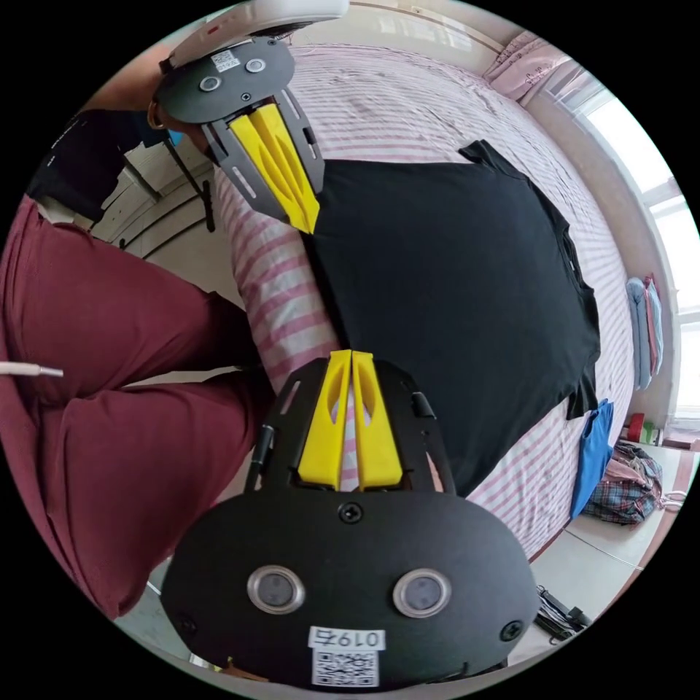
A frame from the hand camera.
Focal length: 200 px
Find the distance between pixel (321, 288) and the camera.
Approx. 22.5 cm.
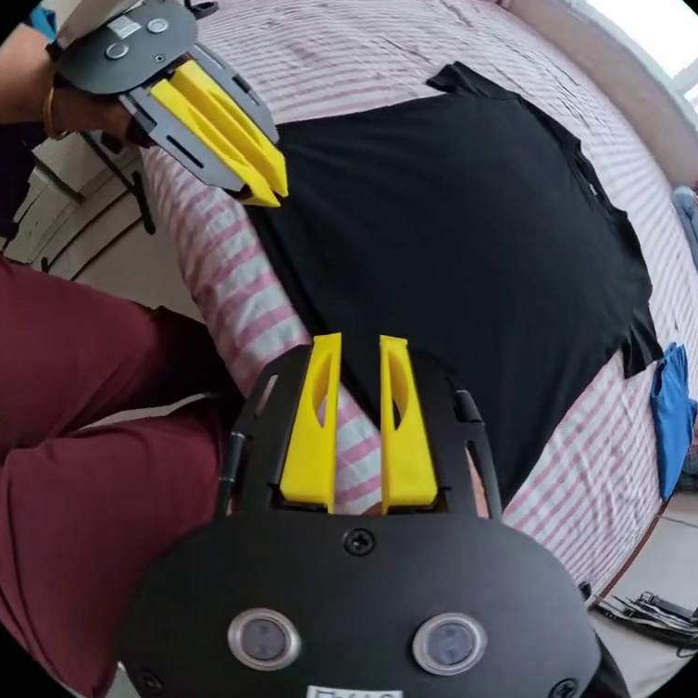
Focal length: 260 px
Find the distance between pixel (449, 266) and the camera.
Approx. 26.4 cm.
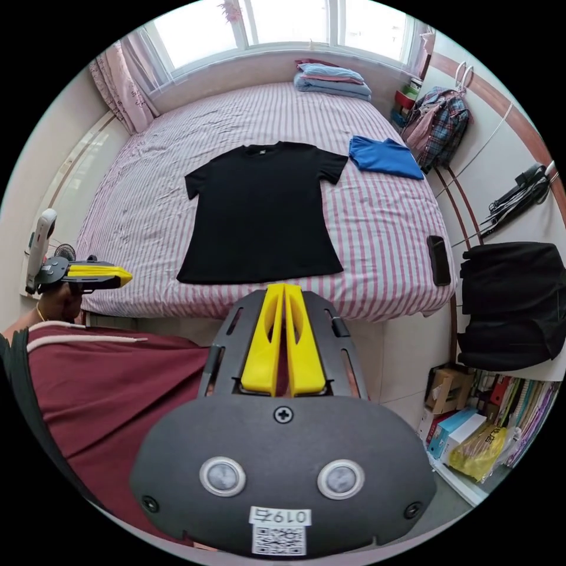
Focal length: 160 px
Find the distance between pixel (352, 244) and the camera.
Approx. 68.5 cm.
